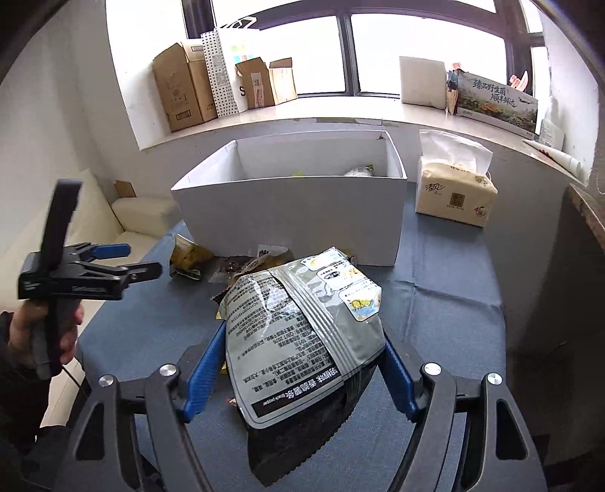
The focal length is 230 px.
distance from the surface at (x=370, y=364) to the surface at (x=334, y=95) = 103.8 centimetres
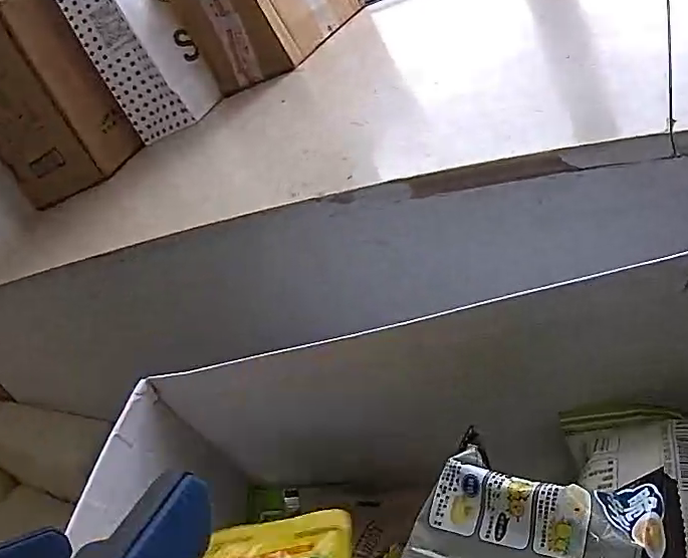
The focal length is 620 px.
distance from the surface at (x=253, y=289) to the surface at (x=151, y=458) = 16.8 centimetres
